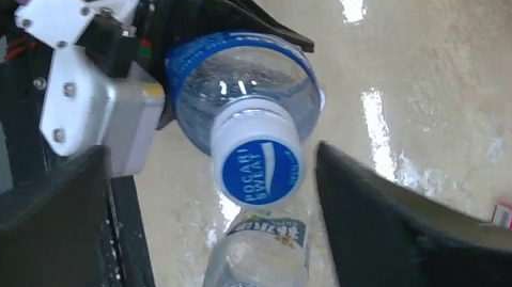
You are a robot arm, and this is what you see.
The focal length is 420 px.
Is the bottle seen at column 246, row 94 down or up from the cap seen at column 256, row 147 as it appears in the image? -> up
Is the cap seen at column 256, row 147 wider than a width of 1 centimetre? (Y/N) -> Y
